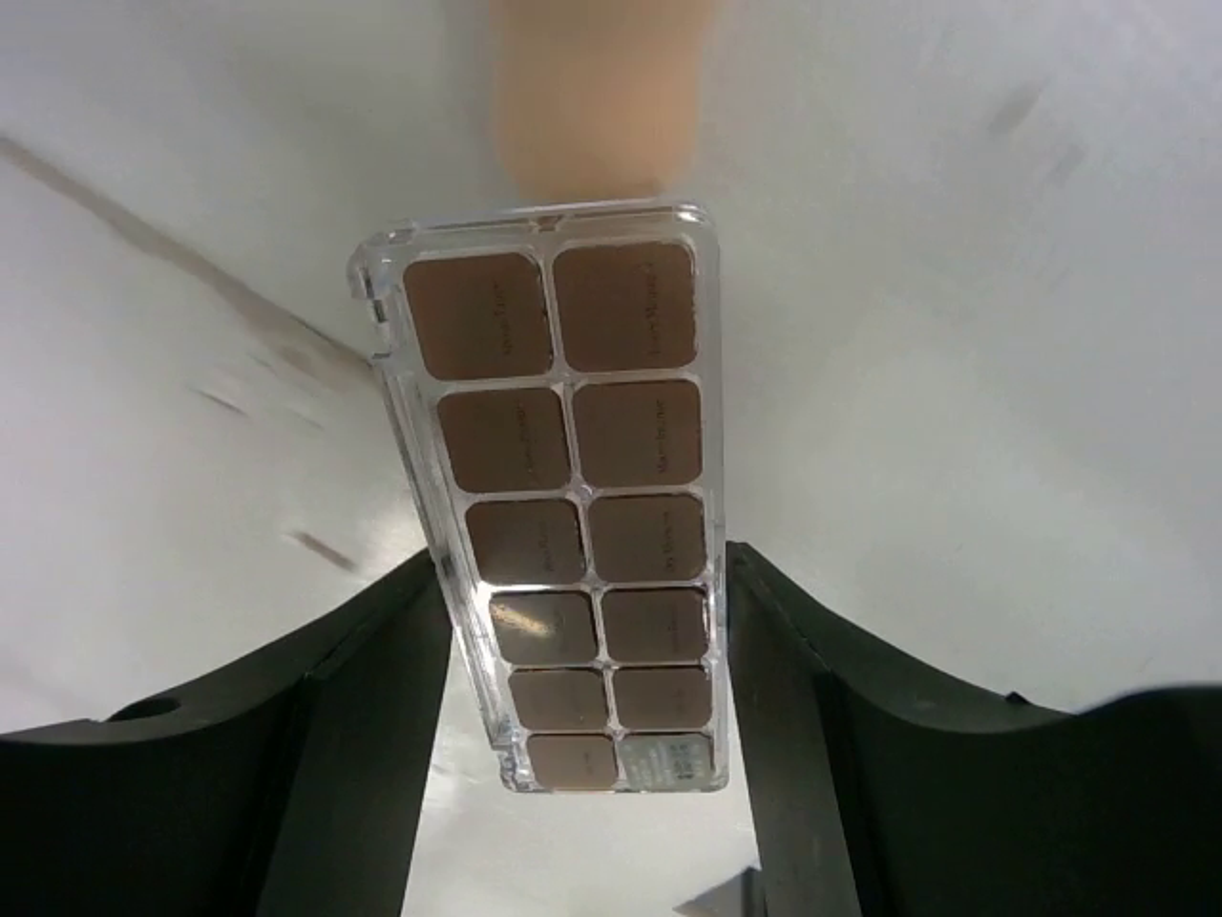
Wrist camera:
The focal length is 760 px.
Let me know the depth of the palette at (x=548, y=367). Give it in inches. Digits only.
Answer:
4.4
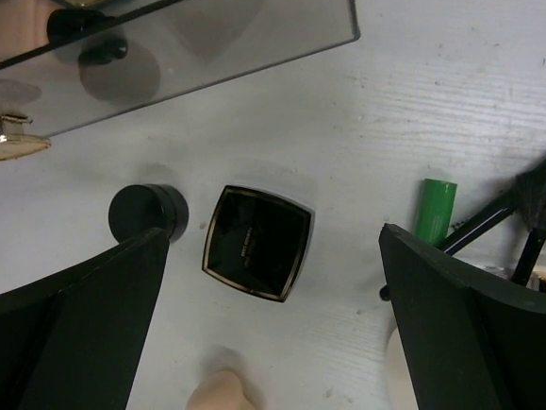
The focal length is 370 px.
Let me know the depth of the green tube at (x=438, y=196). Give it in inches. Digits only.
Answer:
8.5
